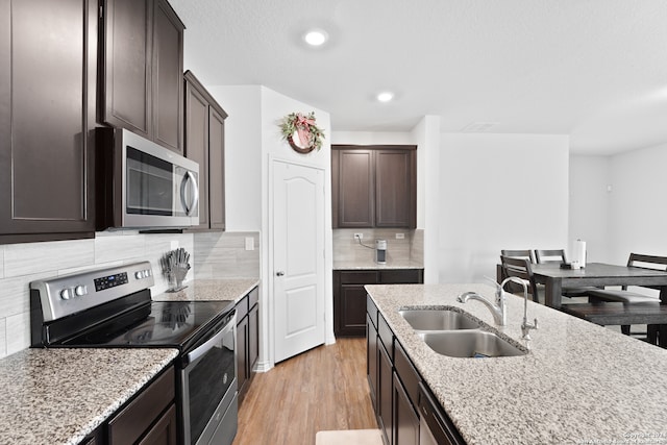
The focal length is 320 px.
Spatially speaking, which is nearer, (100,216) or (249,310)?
(100,216)

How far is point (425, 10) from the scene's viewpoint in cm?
198

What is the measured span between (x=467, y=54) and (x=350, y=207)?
88.2 inches

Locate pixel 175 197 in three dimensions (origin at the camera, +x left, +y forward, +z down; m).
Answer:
(0.85, 1.75, -0.14)

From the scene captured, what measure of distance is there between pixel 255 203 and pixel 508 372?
8.08ft

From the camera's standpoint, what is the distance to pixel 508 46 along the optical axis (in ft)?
7.80

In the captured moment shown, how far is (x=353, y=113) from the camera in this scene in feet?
12.6

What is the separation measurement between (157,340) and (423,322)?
1472mm

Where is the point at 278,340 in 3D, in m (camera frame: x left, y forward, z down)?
(0.53, 3.14, 1.14)

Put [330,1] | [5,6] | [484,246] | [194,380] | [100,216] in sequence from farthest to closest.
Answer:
1. [484,246]
2. [330,1]
3. [194,380]
4. [100,216]
5. [5,6]

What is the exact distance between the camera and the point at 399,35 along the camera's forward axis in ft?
7.39

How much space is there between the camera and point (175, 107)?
1900 millimetres

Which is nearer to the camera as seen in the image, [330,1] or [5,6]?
[5,6]

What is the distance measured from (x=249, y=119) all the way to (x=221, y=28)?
96 cm

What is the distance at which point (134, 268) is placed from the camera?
1909 millimetres

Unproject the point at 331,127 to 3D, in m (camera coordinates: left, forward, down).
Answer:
(0.02, 4.43, -1.30)

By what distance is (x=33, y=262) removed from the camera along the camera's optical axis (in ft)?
4.44

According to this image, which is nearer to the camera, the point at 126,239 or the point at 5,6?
the point at 5,6

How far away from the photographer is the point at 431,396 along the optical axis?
1055 mm

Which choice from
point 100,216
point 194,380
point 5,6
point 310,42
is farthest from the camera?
point 310,42

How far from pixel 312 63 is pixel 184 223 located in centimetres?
167

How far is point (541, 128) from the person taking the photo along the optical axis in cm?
455

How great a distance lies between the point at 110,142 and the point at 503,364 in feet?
5.43
